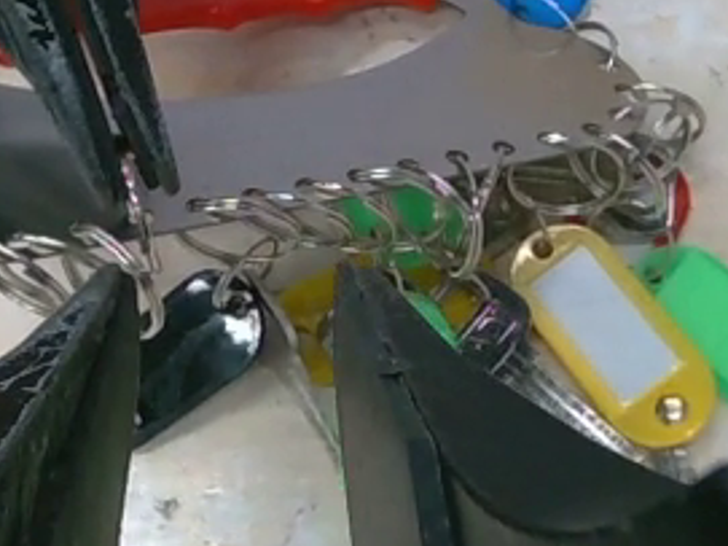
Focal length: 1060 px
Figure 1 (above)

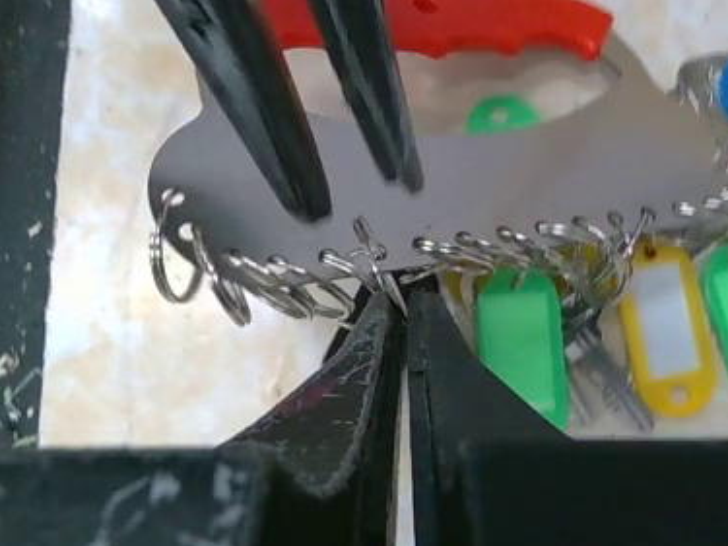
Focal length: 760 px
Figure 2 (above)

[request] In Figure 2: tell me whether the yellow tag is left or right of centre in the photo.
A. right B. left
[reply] A.
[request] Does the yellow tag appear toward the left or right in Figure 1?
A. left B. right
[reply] B.
